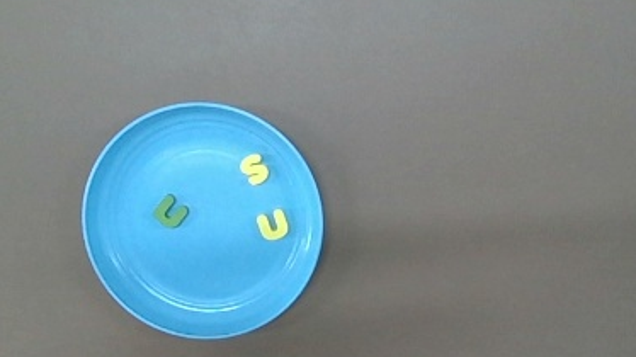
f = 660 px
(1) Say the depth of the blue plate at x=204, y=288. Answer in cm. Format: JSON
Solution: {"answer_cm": 56.7}
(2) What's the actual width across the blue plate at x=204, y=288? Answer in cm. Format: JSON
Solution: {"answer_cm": 19.8}
